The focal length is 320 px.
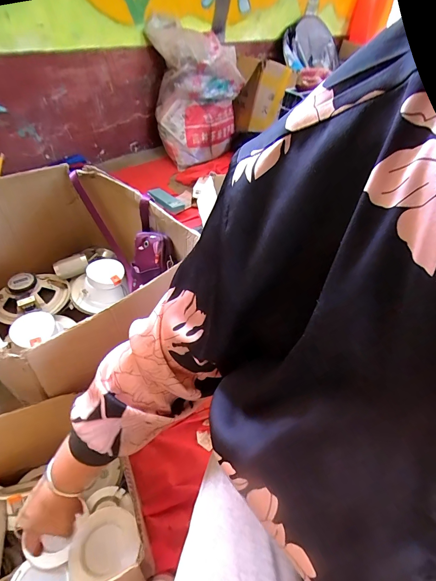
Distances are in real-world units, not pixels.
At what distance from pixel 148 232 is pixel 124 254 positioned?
39.7cm

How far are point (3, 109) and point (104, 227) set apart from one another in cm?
101.5

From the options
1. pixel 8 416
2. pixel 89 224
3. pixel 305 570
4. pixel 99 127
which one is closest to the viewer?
pixel 305 570

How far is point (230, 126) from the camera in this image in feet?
6.09

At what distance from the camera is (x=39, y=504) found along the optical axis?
0.41 metres

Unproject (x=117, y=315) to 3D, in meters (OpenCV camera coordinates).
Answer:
(-0.164, 0.042, 0.517)

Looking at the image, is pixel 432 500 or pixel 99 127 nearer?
pixel 432 500

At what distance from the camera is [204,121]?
5.464 feet

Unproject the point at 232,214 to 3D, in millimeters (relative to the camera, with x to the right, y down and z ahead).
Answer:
(9, -47, 196)

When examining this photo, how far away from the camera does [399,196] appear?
0.473 feet

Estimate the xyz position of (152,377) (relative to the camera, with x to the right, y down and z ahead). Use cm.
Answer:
(-6.7, 8.8, 32.4)

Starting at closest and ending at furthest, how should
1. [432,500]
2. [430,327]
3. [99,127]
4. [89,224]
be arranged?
[430,327] → [432,500] → [89,224] → [99,127]

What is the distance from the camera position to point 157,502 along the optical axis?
2.069 ft

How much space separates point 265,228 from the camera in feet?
0.61

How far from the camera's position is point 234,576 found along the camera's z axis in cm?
23.7

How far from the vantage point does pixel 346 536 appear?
183 mm

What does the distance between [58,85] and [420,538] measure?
1949 millimetres

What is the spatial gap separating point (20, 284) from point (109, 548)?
66.1cm

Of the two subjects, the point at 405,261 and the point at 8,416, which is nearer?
the point at 405,261

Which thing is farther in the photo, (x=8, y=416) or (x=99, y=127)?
(x=99, y=127)

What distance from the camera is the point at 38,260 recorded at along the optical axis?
40.39 inches

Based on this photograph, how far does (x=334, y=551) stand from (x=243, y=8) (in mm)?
2356

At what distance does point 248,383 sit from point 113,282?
71.5cm
